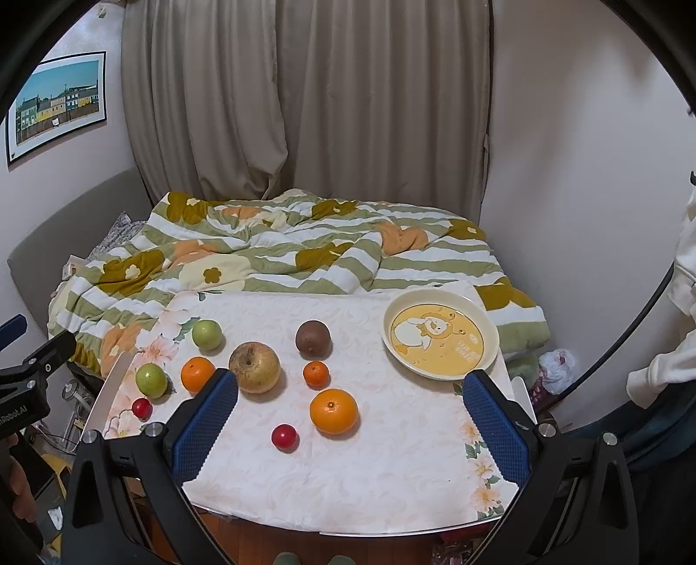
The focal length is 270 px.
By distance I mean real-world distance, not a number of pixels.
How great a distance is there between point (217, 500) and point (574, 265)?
105.1 centimetres

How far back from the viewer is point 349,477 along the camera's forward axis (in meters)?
0.264

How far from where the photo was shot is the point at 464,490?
0.238 metres

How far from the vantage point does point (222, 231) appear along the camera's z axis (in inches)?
41.17

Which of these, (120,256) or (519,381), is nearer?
(519,381)

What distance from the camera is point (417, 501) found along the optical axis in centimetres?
23.5

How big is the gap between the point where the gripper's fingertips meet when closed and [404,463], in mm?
233

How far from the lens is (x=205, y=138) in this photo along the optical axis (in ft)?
3.748

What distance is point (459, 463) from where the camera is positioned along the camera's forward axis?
0.270 metres

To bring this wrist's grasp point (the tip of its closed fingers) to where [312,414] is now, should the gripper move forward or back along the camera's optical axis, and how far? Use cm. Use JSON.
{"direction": "forward", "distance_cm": 17.1}

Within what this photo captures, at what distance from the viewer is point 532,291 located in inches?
35.57

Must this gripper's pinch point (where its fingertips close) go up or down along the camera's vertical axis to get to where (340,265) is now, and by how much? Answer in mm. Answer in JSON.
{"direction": "up", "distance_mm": 130}

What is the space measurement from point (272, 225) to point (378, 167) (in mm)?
687

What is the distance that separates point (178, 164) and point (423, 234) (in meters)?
1.487

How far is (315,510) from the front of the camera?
0.750ft

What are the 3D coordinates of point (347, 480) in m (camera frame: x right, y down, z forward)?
(-0.002, 0.215, 0.262)

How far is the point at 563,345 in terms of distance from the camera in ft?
2.287

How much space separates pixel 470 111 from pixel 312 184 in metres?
1.020

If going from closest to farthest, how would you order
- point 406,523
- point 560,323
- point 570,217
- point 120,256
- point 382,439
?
1. point 406,523
2. point 382,439
3. point 570,217
4. point 560,323
5. point 120,256

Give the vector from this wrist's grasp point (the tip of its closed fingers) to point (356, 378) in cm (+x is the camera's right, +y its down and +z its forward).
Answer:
(0.9, 8.2, 24.9)

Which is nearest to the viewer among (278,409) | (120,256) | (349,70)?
(278,409)

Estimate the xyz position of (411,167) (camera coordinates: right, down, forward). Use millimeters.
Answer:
(354, -736, 1373)

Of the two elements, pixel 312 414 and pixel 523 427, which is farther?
pixel 312 414

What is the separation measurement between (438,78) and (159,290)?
1644mm

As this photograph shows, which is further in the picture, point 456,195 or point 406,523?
point 456,195

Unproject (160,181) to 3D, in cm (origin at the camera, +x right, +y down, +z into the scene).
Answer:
(-122.6, -74.8, 129.6)

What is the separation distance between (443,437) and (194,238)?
3.738 feet
